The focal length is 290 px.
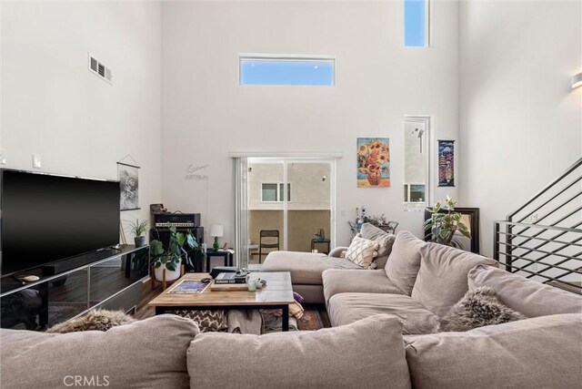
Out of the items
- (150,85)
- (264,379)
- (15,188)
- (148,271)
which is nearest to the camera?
(264,379)

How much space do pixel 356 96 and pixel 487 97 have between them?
2.05 metres

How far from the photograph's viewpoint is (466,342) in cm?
78

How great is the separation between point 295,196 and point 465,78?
366 cm

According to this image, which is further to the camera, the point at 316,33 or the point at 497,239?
the point at 316,33

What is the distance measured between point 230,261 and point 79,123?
282 cm

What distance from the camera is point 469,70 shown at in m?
4.96

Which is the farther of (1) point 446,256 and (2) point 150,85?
(2) point 150,85

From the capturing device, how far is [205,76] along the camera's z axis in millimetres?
5039

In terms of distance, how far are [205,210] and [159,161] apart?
1.14 metres

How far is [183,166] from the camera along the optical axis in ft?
16.6

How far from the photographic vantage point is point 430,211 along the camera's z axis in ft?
16.0

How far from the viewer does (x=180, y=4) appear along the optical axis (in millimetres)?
4980

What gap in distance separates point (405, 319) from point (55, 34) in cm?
374

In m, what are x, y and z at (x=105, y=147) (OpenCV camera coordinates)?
(-2.19, -0.56, 3.39)

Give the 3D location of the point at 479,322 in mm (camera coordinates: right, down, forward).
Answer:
(791, 534, 1204)

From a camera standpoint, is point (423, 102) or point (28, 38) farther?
point (423, 102)

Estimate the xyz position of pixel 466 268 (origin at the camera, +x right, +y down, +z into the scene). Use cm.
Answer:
(111, 46, 181)

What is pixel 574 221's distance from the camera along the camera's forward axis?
3168 millimetres

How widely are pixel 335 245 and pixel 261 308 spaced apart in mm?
3194

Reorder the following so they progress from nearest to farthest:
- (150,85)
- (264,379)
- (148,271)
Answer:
(264,379)
(148,271)
(150,85)

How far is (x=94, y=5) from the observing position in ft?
10.4

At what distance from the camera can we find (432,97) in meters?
5.21
